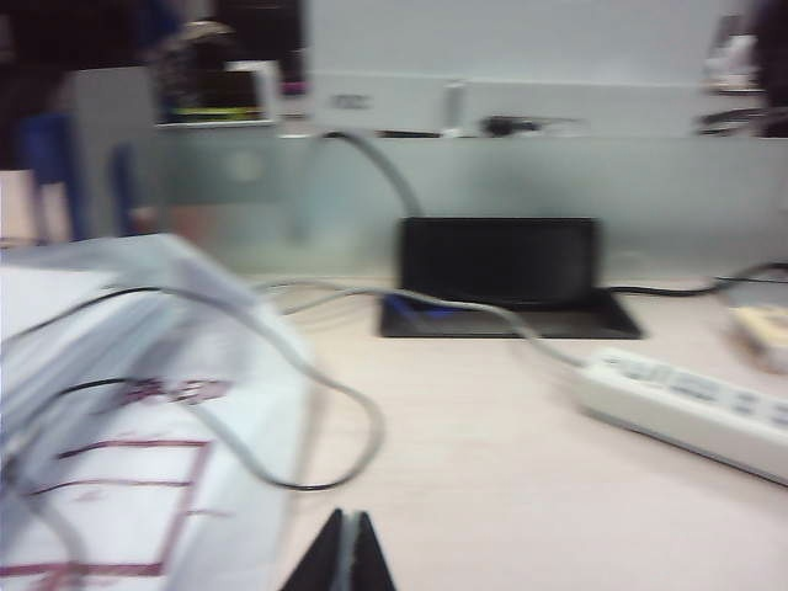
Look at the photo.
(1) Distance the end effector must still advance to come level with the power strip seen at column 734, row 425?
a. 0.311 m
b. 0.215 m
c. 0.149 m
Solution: b
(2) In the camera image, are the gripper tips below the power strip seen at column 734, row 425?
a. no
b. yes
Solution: b
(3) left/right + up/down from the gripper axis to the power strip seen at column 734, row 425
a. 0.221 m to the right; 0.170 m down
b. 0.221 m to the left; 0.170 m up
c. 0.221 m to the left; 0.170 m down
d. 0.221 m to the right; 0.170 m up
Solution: a
